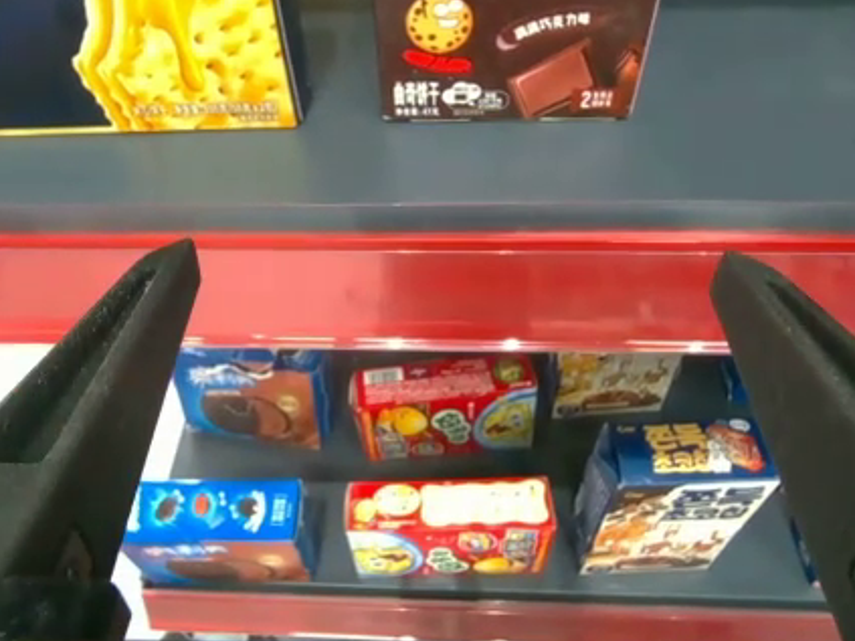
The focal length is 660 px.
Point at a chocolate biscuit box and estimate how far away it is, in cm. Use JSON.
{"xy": [512, 13], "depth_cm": 19.9}
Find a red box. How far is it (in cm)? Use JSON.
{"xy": [439, 407], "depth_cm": 50.3}
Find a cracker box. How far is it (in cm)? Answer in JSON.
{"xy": [41, 35], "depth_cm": 21.0}
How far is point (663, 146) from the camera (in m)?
0.22
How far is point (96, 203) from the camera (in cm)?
21.3
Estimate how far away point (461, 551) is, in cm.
45.7
